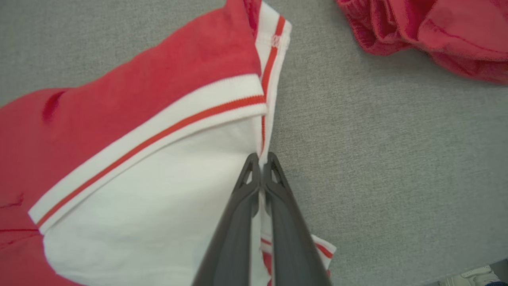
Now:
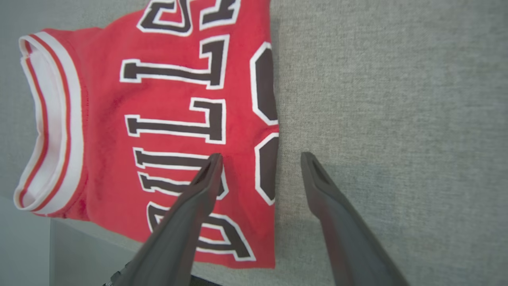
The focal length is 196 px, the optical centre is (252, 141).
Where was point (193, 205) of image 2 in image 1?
on the gripper
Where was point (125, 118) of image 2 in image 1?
out of view
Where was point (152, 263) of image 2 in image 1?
on the gripper
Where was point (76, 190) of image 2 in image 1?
out of view
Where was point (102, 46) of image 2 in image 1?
out of view
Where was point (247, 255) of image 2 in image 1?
out of view
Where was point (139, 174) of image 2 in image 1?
out of view
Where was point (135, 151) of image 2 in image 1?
out of view
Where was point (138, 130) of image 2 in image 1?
out of view
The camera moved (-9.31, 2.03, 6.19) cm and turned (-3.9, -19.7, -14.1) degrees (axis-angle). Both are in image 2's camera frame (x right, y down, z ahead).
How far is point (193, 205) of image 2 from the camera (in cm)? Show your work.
In image 1: it moves with the camera, so can't triangulate
Depth ≈ 7.3 cm
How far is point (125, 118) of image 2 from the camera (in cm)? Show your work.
In image 1: out of view, so can't triangulate
Depth ≈ 12.7 cm
